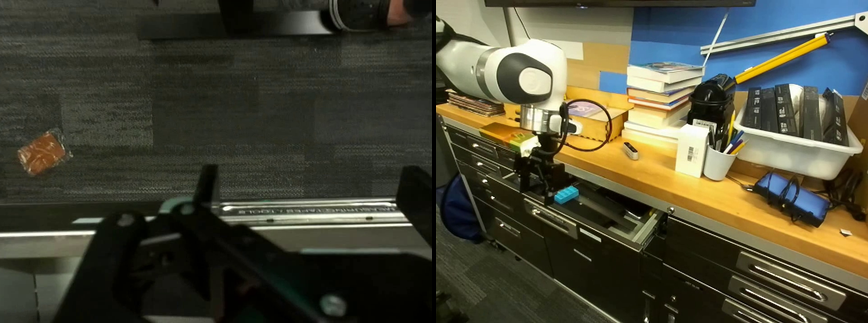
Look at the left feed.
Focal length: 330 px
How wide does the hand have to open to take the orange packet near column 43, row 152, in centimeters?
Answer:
12 cm
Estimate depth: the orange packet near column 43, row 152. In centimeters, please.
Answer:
120 cm
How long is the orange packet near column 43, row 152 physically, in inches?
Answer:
7 in
